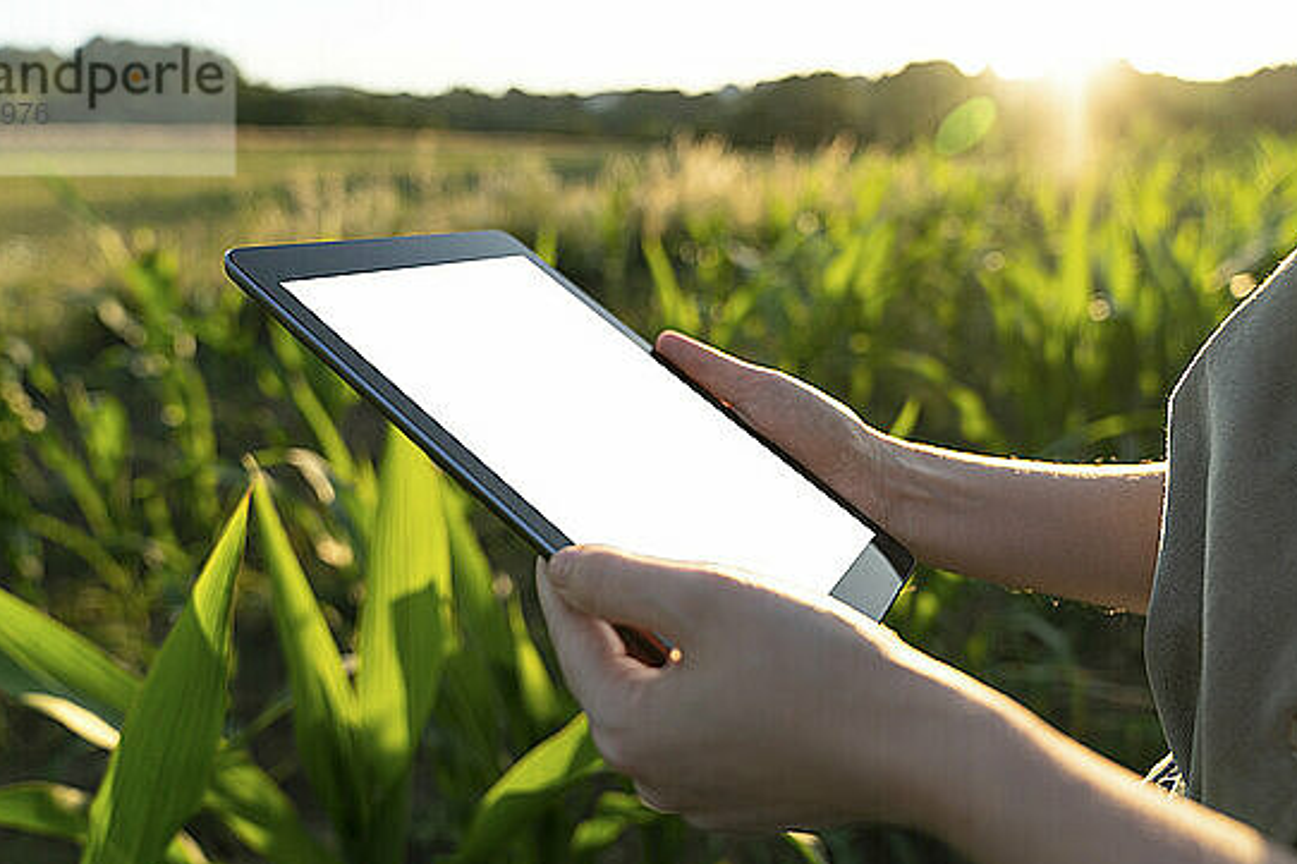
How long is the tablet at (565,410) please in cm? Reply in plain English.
I make the tablet at (565,410) about 26 cm.
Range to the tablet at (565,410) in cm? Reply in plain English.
It's 65 cm away.
